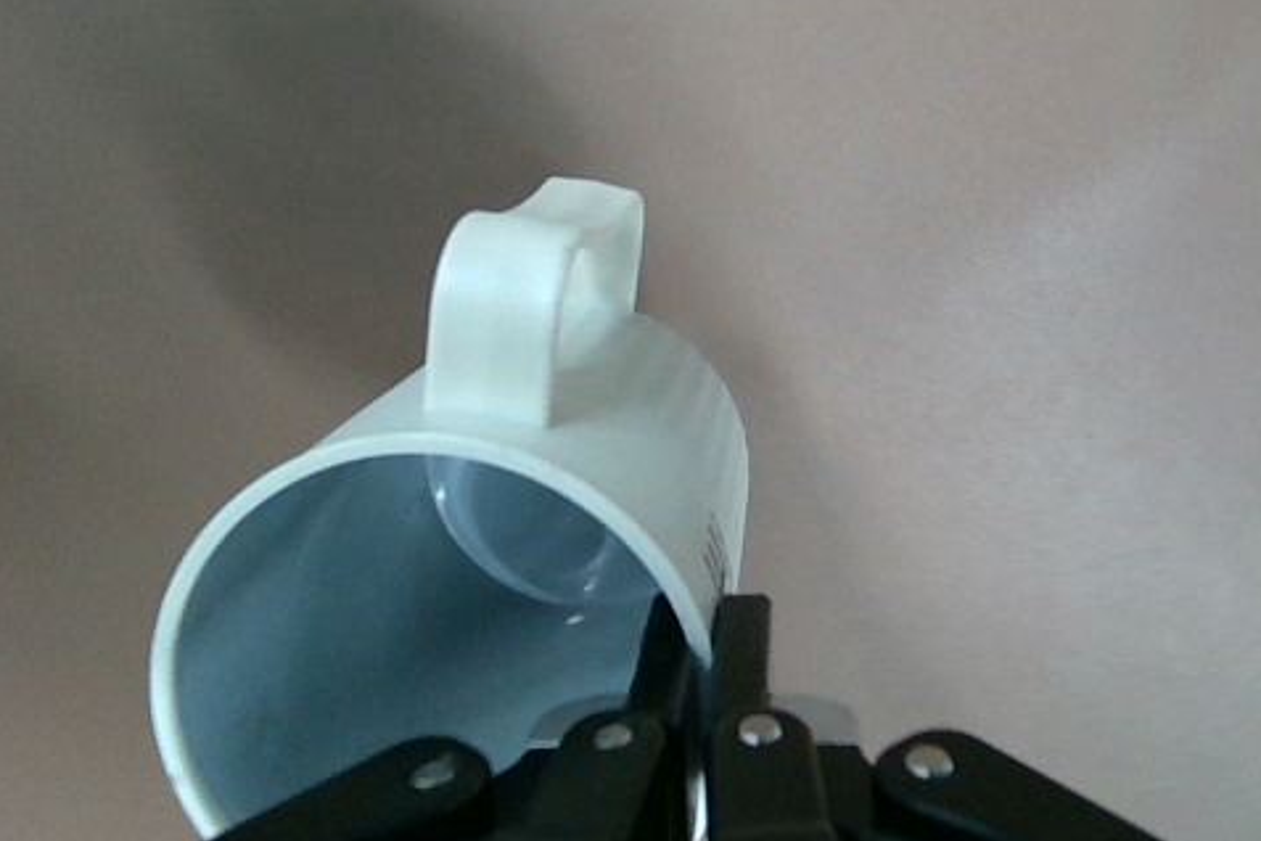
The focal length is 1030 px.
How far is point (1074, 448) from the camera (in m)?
0.300
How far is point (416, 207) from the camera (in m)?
0.290
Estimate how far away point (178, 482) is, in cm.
29.7
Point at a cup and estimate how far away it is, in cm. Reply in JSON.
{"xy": [453, 567], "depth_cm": 21.0}
